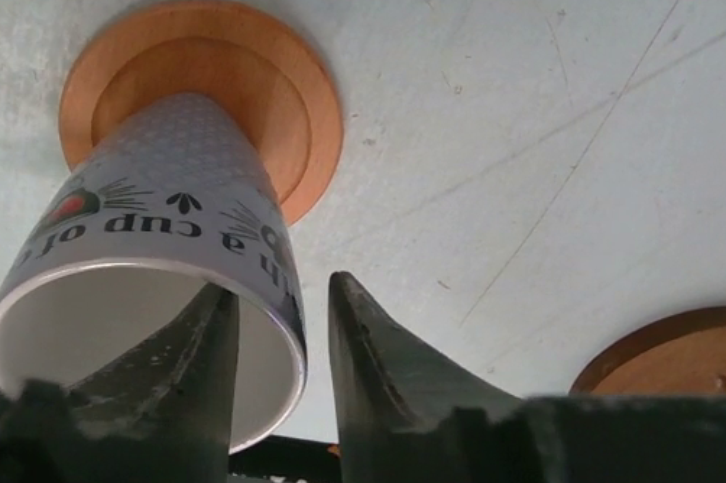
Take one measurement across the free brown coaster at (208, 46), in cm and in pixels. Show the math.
Actual span ≈ 8.6 cm
Edge pixels: (74, 64), (343, 133)
Span in the image = √((343 − 74)² + (133 − 64)²) = 278 px
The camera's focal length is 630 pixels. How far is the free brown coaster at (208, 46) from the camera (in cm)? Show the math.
Distance = focal length × actual span ÷ span in the image = 630 × 8.6 ÷ 278 = 19.5 cm
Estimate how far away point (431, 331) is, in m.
0.269
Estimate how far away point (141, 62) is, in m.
0.185
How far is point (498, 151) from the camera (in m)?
0.216
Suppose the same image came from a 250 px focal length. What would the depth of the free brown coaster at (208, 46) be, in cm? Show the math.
Distance = focal length × actual span ÷ span in the image = 250 × 8.6 ÷ 278 = 7.7 cm
